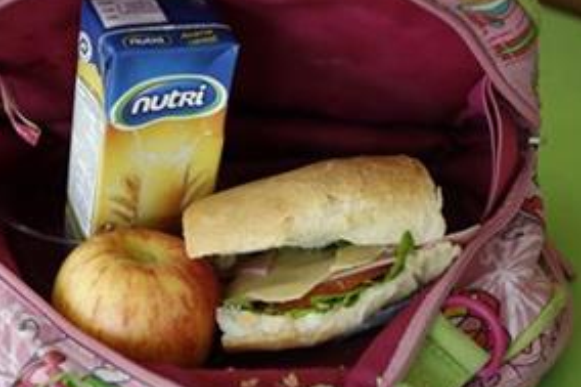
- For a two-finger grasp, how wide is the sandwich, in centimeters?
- 10.5 centimetres
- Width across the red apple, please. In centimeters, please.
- 7.3 centimetres
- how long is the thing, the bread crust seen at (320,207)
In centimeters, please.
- 11.8 centimetres
